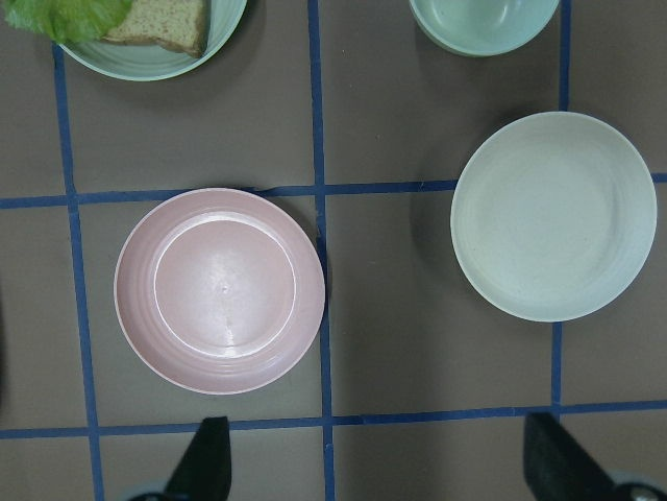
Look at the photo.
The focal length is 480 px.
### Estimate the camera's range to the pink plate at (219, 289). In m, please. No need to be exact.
About 0.49 metres from the camera.

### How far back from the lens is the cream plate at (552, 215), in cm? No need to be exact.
48 centimetres.

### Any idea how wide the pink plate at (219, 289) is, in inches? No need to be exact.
roughly 8 inches

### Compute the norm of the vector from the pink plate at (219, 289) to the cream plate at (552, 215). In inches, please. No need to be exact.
14 inches

